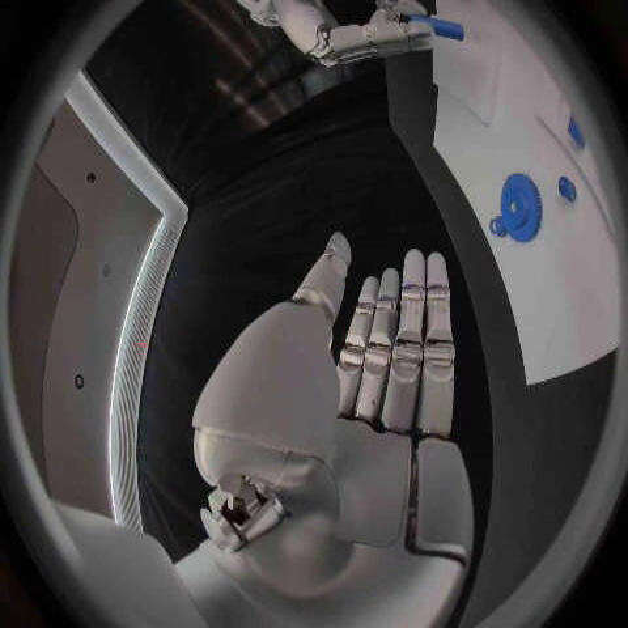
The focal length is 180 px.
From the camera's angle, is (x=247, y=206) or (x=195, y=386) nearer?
(x=195, y=386)

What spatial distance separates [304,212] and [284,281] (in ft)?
0.958

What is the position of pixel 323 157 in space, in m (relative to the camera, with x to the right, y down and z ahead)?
(0.039, -0.704, 0.847)

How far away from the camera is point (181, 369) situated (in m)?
0.801

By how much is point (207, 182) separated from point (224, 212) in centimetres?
44.7

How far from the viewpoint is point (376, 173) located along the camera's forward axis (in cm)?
69.7

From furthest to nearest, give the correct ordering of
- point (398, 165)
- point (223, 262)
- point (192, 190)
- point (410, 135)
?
point (192, 190), point (223, 262), point (398, 165), point (410, 135)

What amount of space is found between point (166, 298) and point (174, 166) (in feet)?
3.026

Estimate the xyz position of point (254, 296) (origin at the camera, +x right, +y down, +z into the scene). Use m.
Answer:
(-0.268, -0.062, 0.731)

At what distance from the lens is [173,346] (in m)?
0.882

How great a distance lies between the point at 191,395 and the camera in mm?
724

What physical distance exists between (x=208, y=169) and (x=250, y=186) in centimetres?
48.7

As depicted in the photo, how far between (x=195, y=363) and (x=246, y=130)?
118.1cm

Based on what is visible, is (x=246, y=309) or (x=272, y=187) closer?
(x=246, y=309)

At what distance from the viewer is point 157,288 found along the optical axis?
3.597ft

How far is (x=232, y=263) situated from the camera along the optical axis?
33.55 inches

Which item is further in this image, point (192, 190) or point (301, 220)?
point (192, 190)

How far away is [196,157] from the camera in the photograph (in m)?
0.990

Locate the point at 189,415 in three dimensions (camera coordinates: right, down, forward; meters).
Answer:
(-0.637, 0.405, 0.692)

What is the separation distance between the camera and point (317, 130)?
0.860 metres

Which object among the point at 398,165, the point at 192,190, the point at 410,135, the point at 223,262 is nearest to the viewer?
the point at 410,135

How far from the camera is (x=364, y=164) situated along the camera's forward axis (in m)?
0.737

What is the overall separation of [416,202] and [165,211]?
188.6cm
